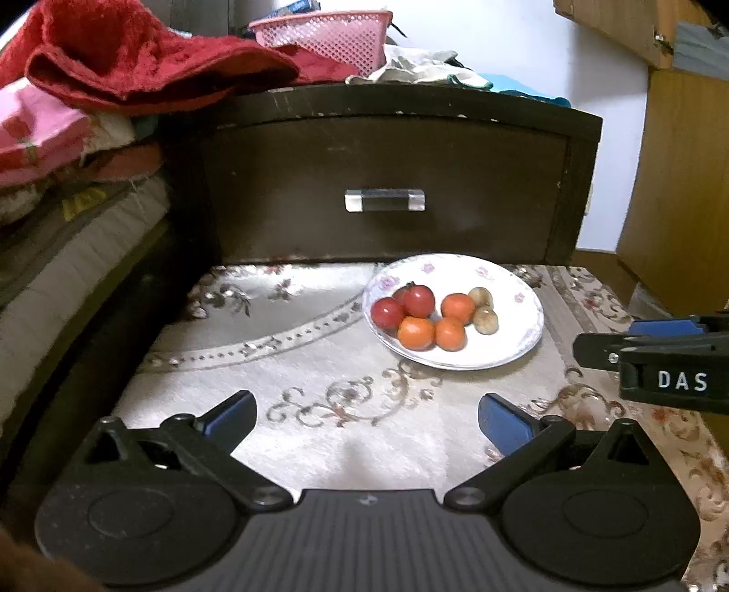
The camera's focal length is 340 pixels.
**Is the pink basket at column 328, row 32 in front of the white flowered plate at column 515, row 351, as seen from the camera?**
No.

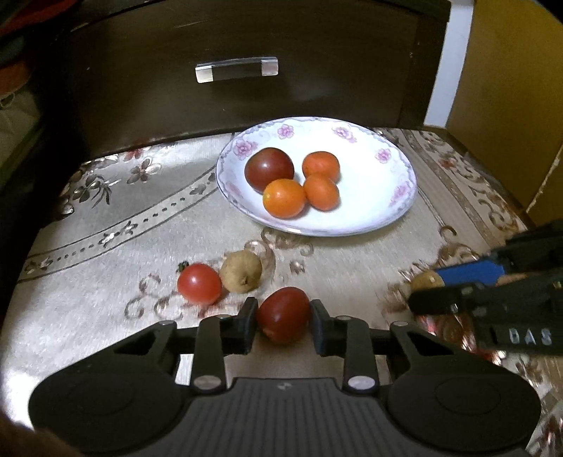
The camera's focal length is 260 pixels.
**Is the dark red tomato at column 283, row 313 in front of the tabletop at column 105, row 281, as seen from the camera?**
Yes.

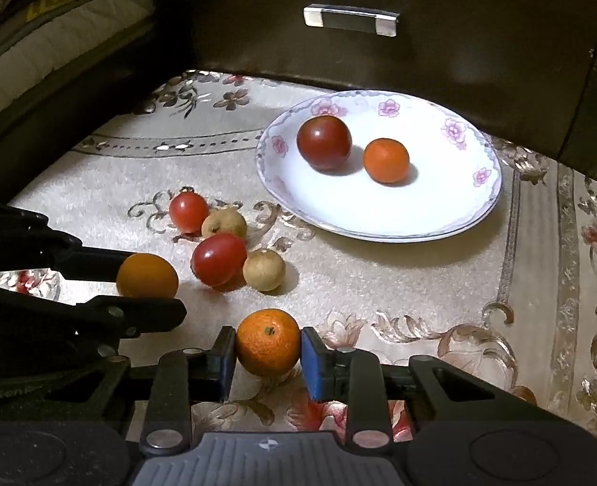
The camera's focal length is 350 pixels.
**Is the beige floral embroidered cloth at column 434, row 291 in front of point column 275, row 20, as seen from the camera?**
Yes.

